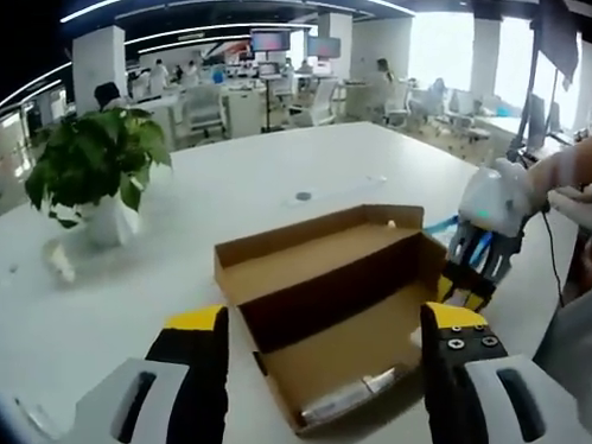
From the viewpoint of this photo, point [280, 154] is 0.866 metres away.
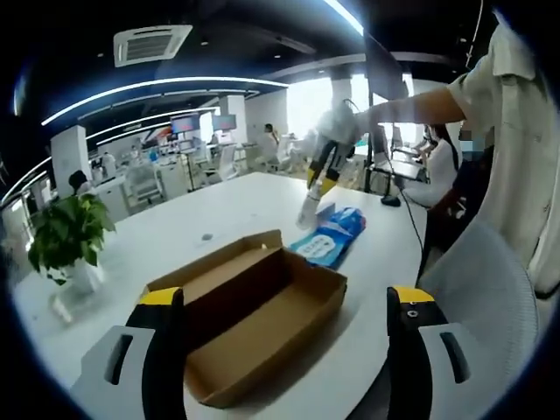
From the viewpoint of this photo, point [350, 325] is 0.277 metres away.
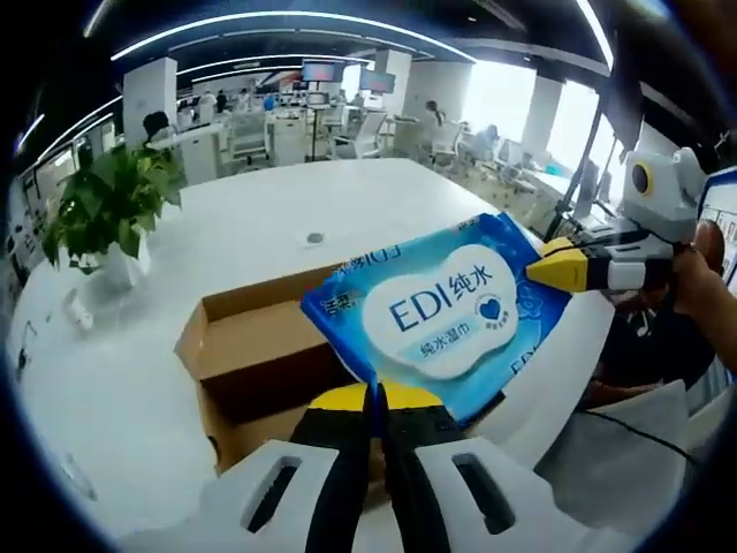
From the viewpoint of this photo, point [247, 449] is 0.200 metres away.
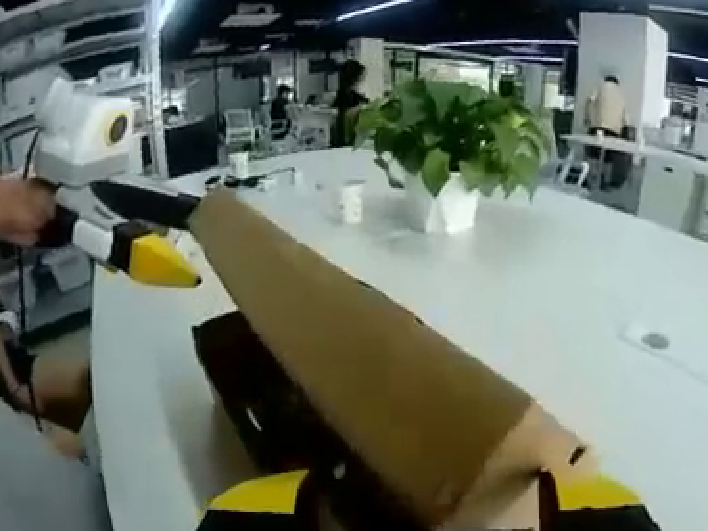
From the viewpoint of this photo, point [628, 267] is 0.602 metres away.
